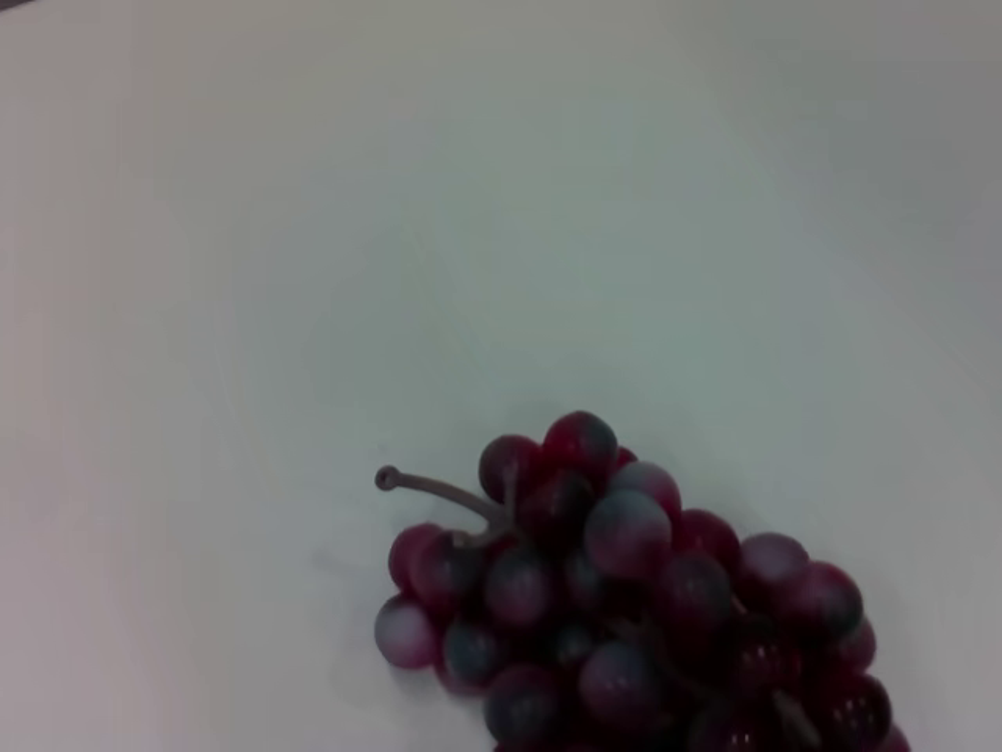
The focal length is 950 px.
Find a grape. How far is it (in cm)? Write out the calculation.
Position in the image: (627, 605)
Endpoints: (392, 581), (852, 581)
Span in the image = 852 - 392 = 460 px
True span ≈ 10.4 cm
Depth = focal length * true span / span in the image = 950 * 10.4 / 460 = 21.5 cm
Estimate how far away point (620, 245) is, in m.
0.294
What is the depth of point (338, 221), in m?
0.305
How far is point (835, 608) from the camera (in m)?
0.195
